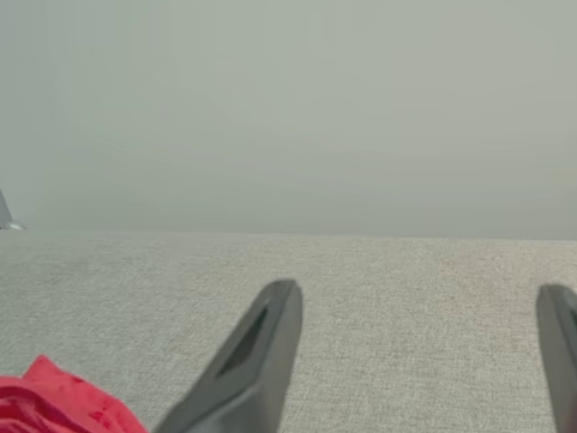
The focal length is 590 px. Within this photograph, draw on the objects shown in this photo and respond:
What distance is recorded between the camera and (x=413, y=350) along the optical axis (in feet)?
1.106

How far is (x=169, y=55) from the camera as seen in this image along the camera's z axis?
0.760m

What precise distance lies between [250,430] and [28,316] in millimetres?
397

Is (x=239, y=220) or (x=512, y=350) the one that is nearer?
(x=512, y=350)

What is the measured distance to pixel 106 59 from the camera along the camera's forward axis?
793 mm

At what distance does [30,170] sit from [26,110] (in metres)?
0.092

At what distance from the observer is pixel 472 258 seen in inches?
17.34

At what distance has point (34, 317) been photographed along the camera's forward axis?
437 mm

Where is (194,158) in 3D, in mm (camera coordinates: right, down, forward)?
(-119, -74, 813)

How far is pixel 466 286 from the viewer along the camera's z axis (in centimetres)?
39.7

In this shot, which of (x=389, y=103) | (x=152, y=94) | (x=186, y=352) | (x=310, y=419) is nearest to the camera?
(x=310, y=419)

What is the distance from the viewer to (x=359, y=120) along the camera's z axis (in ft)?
2.336

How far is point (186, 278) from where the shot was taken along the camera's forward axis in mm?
459

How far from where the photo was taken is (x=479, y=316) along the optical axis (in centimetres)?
35.9

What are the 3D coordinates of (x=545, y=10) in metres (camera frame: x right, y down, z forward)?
(0.267, -0.218, 0.590)

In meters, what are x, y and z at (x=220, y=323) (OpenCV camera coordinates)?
(-0.043, 0.070, 0.394)

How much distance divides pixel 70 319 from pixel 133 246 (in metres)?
0.120

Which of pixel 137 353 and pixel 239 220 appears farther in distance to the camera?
pixel 239 220

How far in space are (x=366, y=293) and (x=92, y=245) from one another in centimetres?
26.8

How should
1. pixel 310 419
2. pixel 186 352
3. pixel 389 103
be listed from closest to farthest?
pixel 310 419 < pixel 186 352 < pixel 389 103

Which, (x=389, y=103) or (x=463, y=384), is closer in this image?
(x=463, y=384)

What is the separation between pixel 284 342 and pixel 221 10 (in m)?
0.673

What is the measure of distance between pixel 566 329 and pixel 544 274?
1.140 feet
